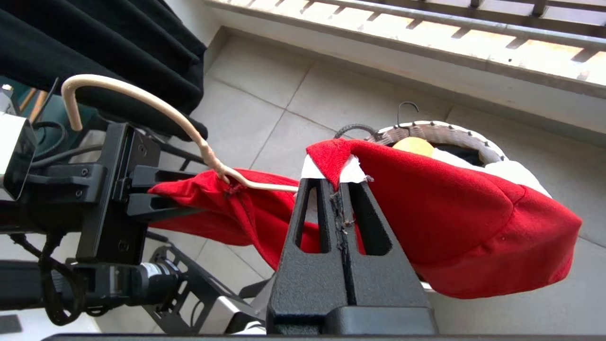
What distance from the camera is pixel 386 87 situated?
107.3cm

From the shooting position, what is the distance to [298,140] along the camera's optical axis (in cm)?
119.5

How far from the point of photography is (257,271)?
1105 millimetres

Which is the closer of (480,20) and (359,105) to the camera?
(480,20)

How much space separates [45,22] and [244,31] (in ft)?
3.415

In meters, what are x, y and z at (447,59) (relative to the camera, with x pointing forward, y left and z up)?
(0.759, -0.361, 0.275)

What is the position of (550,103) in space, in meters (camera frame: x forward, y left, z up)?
(0.694, -0.568, 0.151)

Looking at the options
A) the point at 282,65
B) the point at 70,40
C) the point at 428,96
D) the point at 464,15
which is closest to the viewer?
the point at 70,40

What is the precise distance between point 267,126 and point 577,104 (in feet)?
3.243

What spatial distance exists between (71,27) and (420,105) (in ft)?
2.983

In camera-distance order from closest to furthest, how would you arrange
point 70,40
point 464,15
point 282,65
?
point 70,40
point 464,15
point 282,65

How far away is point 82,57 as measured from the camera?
50.1cm

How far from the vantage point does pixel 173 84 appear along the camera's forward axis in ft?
2.171

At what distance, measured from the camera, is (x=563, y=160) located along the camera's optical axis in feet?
2.647

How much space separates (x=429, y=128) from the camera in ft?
2.168

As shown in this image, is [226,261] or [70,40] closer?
[70,40]

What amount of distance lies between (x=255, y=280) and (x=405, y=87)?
85.1cm

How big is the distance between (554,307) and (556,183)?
0.313 m

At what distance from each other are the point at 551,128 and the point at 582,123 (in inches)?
2.79

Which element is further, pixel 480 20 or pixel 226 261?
pixel 226 261

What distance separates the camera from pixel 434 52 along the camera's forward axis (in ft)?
2.511

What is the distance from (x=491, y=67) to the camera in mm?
698

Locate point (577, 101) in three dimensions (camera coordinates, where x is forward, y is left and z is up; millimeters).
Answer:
(646, -587, 145)
